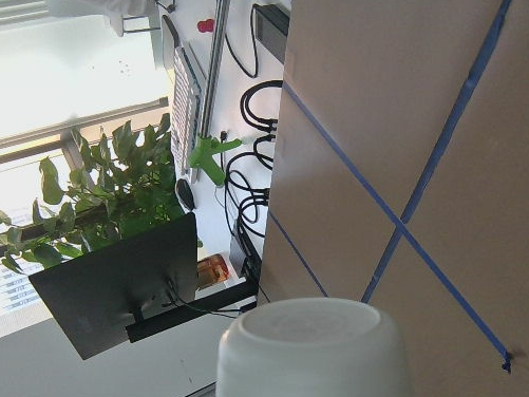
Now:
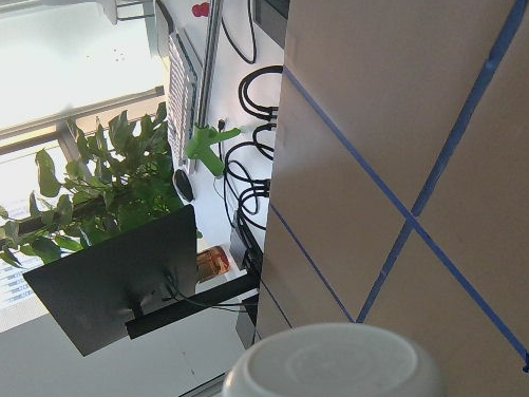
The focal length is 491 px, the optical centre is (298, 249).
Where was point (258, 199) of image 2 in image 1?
[257, 207]
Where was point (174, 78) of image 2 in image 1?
[179, 90]
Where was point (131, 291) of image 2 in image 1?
[132, 296]
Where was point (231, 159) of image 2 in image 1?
[232, 169]
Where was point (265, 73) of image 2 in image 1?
[266, 87]
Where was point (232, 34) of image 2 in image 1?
[235, 49]
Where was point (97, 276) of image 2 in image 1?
[100, 280]
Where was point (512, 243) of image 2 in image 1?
[492, 248]
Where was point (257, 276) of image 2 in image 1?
[255, 283]
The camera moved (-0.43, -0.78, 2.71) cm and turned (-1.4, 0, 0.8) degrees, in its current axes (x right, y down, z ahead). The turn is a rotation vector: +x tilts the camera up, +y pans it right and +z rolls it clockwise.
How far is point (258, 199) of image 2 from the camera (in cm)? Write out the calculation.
Match in image 1: (257, 207)
Lens distortion: small
With the camera's turn undone = (257, 207) rotated by (1.4, 0, -0.8) degrees = (256, 195)
Disparity in y = 195 - 199 = -4 px, too small to triangulate
Depth: about 94.0 cm
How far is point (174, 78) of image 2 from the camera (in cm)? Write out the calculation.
Match in image 1: (179, 90)
Lens distortion: small
With the camera's turn undone = (179, 90) rotated by (1.4, 0, -0.8) degrees = (176, 78)
Disparity in x = 176 - 174 = 2 px, too small to triangulate
Depth: about 111.0 cm
